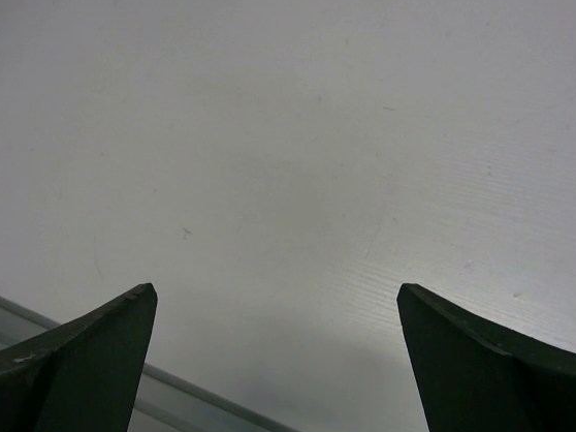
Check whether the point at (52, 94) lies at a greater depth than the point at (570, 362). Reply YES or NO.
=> YES
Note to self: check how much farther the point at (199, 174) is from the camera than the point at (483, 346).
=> roughly 11.3 inches
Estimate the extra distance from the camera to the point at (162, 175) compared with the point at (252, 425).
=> roughly 3.2 inches
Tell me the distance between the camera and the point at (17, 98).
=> roughly 17.7 inches
